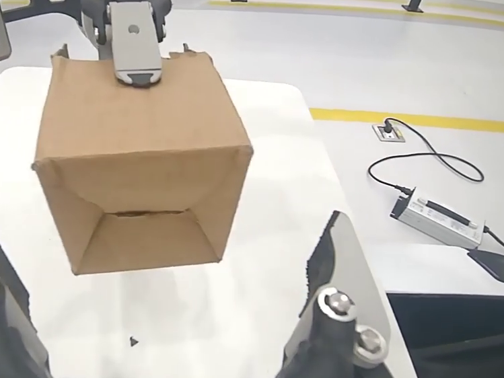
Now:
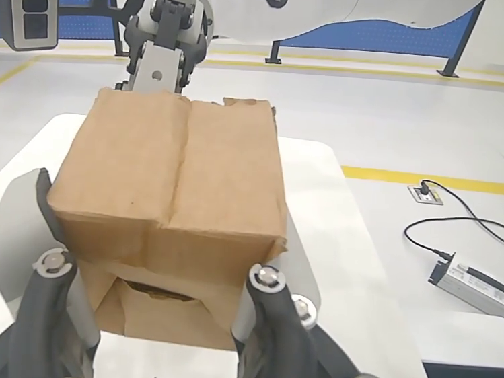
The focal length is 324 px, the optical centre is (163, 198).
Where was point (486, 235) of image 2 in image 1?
[444, 169]
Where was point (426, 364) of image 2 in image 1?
[389, 295]
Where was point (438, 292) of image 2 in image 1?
[399, 226]
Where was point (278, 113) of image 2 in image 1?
[245, 56]
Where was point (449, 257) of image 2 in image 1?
[409, 192]
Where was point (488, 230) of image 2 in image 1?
[446, 164]
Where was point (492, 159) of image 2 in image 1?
[452, 94]
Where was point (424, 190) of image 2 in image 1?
[388, 128]
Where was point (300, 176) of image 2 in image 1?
[269, 121]
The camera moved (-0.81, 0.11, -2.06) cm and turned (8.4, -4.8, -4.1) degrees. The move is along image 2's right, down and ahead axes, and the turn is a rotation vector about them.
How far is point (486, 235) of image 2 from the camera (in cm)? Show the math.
Match in image 1: (444, 169)
Lens distortion: too large to triangulate
Estimated depth ~ 122.7 cm
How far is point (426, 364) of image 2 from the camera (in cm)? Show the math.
Match in image 1: (389, 295)
Lens distortion: too large to triangulate
Estimated depth ~ 54.2 cm
